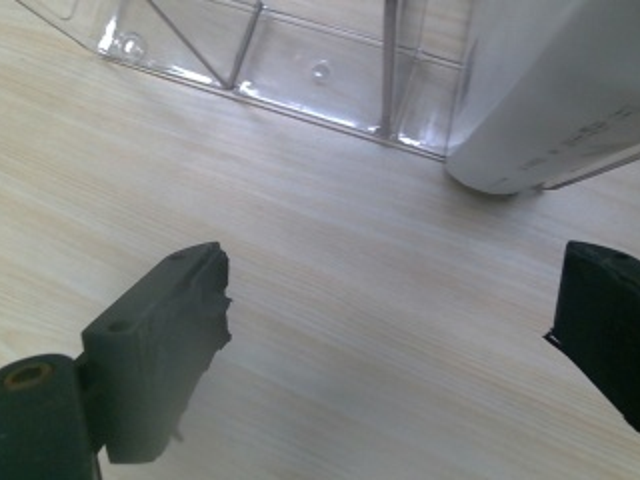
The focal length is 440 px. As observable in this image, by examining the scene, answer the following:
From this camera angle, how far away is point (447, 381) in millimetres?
198

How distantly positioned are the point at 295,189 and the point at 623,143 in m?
0.14

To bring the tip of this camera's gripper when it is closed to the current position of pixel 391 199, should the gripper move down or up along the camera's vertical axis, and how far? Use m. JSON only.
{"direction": "up", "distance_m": 0.026}

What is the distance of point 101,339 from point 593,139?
114 mm

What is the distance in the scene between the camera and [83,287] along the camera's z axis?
23.0cm

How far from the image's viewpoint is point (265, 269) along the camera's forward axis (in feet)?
0.70

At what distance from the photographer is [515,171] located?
0.480 ft

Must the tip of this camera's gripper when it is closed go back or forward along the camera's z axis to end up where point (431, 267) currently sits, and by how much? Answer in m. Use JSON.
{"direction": "forward", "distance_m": 0.089}

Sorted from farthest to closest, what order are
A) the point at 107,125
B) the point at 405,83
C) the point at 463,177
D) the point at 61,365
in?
the point at 107,125 > the point at 405,83 > the point at 463,177 > the point at 61,365

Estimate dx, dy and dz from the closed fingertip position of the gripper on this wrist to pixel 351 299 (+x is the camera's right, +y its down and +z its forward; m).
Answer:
(-0.002, 0.022, 0.095)

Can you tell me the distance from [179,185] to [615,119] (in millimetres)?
189

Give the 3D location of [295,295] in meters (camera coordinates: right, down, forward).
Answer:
(-0.012, 0.027, 0.212)

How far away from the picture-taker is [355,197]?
20.8 cm

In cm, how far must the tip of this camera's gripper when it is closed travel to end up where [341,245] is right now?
9.7

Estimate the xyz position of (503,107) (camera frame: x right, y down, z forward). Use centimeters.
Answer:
(4.9, -3.6, 11.4)

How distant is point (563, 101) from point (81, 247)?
227mm

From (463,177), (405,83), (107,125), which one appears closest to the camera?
(463,177)

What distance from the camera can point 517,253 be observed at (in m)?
0.19

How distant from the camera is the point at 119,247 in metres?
0.23

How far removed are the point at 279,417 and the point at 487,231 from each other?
5.22 inches

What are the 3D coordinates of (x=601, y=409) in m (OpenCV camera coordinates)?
(0.127, 0.076, 0.186)

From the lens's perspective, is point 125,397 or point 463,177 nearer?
point 125,397

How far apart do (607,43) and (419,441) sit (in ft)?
0.59

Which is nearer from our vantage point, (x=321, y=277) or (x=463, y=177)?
(x=463, y=177)

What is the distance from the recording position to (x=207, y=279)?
0.09 meters

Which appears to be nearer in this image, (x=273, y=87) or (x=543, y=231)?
(x=543, y=231)

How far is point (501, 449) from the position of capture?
0.633 feet
